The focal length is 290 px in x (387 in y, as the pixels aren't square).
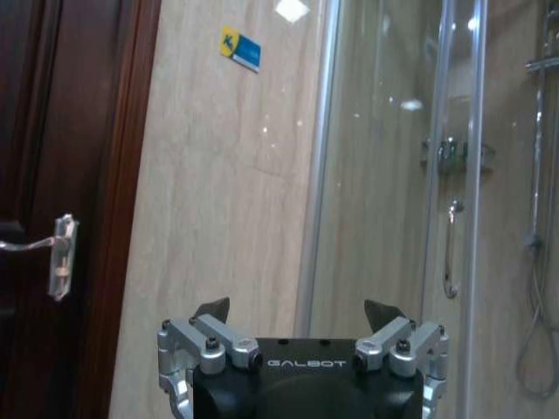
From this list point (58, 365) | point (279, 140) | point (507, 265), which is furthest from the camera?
point (507, 265)

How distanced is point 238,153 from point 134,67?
0.28 meters

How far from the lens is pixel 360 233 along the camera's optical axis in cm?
75.9

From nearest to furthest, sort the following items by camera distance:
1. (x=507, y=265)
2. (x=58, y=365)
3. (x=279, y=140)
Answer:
(x=58, y=365)
(x=279, y=140)
(x=507, y=265)

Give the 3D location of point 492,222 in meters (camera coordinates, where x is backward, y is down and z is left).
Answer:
(-1.220, 0.033, -0.899)

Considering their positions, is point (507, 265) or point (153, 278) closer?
point (153, 278)

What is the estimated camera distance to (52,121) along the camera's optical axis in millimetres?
632

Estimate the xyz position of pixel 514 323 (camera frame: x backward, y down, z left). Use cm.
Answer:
(-111.1, 32.9, -90.8)

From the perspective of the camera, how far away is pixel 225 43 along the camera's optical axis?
76.1 cm

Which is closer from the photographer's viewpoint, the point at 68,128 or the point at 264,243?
the point at 68,128

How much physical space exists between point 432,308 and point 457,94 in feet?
1.16

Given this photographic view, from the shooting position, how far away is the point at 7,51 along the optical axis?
595 mm

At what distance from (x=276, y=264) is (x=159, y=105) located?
1.466 ft

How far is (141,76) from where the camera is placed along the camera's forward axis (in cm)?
63.1

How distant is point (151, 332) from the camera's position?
66.0cm

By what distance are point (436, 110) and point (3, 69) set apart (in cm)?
92.8

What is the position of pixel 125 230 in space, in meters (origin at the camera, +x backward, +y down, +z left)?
(-0.612, 0.029, 0.343)

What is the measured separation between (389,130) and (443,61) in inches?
6.32

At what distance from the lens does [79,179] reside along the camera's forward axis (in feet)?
2.16

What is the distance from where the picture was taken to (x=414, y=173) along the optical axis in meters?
0.66

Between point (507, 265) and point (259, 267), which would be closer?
point (259, 267)

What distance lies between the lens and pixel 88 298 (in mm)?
603

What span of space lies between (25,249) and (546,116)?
1663 millimetres
